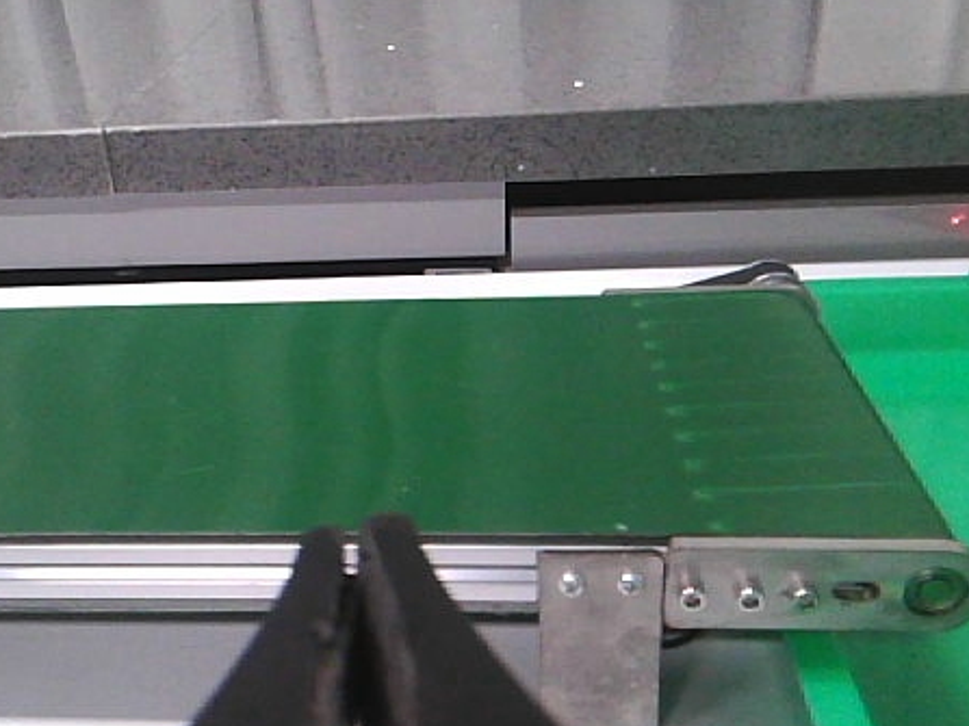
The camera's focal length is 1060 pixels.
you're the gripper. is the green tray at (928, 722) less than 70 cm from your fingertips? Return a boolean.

True

